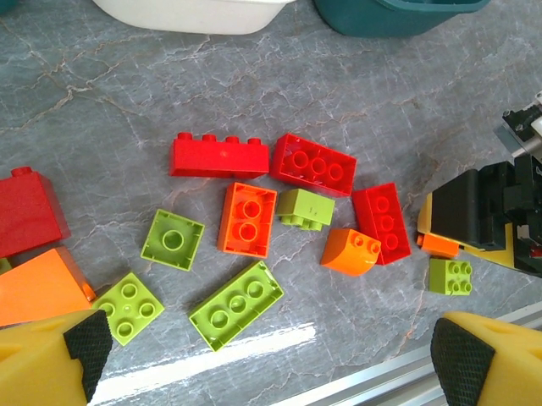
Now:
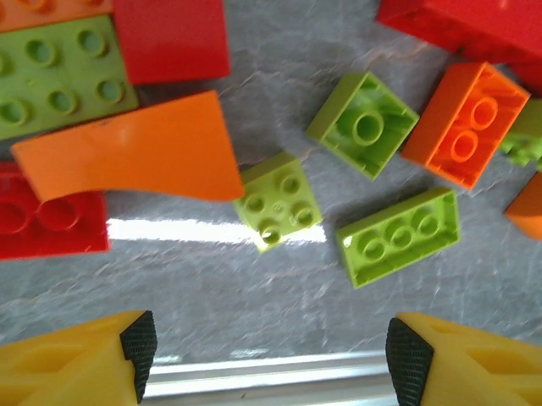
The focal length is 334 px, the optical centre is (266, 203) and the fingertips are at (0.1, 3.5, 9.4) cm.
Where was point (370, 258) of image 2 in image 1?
[220, 326]
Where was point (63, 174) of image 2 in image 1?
out of view
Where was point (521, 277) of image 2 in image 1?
[362, 306]
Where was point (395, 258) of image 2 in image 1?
[242, 321]
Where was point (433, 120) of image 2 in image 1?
[224, 221]
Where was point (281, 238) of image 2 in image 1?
[133, 330]
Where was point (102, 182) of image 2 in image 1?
out of view
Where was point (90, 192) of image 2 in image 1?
out of view
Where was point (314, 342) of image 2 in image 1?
out of view
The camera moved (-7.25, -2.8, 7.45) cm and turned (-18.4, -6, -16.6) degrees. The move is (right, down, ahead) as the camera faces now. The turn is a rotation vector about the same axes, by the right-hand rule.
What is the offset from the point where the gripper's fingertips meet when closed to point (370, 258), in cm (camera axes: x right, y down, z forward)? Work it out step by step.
In image 1: (220, 326)
Lens distortion: small
With the camera's turn undone = (220, 326) rotated by (18.4, 6, 16.6) degrees = (241, 202)
Shift in x = 241 − 370 = -129 px
Pixels from centre = 241 − 266 = -25 px
Depth = (focal length × move right − pixels from centre × move ahead) ÷ shift = (334 × (-7.25) − (-25) × 7.45) ÷ (-129) = (-2421.5 − (-186.25)) ÷ (-129) = -2235.25 ÷ (-129) = 17.3 cm
Right of the camera = (x − centre x) × depth ÷ focal length = (370 − 266) × 17.3 ÷ 334 = 5.4 cm
Down from the camera = (y − centre y) × depth ÷ focal length = (258 − 203) × 17.3 ÷ 334 = 2.8 cm
From the fingertips = (right, down, depth) − fingertips = (5.4, 2.8, 17.3) − (0.1, 3.5, 9.4) = (5.3, -0.7, 7.9) cm
Between the fingers? no
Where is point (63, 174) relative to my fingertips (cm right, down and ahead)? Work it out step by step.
In image 1: out of view, so can't triangulate
Depth ≈ 10.4 cm
Right of the camera = (x − centre x) × depth ÷ focal length = (63 − 266) × 10.4 ÷ 334 = -6.3 cm
Down from the camera = (y − centre y) × depth ÷ focal length = (174 − 203) × 10.4 ÷ 334 = -0.9 cm
From the fingertips = (right, down, depth) − fingertips = (-6.3, -0.9, 10.4) − (0.1, 3.5, 9.4) = (-6.4, -4.4, 1.0) cm
Between the fingers? no
